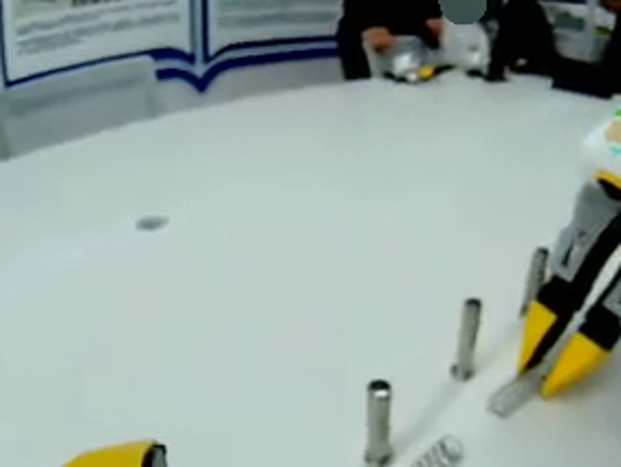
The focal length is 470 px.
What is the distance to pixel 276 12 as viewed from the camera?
92.46 inches

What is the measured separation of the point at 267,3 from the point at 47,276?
7.409ft

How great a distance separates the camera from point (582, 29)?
1.85 m

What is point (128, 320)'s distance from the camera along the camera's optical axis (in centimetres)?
36.1

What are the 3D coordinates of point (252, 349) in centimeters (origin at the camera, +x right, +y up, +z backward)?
(-4.3, -8.2, -32.7)

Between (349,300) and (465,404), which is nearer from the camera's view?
(465,404)

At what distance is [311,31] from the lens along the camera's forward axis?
252.5cm

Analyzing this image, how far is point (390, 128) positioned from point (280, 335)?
59.8 cm

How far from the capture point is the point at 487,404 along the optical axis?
26.1 centimetres

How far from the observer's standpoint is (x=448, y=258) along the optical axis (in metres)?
0.42

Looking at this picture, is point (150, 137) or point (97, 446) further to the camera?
point (150, 137)

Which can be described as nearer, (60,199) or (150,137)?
(60,199)

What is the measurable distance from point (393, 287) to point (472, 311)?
128mm

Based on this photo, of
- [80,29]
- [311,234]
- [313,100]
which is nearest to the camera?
[311,234]

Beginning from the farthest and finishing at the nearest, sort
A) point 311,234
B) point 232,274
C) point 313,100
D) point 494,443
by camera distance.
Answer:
point 313,100 → point 311,234 → point 232,274 → point 494,443

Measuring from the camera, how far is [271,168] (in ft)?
2.21

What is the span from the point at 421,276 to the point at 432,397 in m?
0.14

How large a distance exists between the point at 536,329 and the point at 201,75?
2277 millimetres

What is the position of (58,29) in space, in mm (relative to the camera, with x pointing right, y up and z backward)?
(-1150, 865, -1704)

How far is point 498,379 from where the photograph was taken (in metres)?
0.28

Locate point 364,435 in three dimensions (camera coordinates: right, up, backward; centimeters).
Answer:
(2.8, -11.7, -25.3)

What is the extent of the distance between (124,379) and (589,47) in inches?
90.65

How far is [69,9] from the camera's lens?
1699 mm
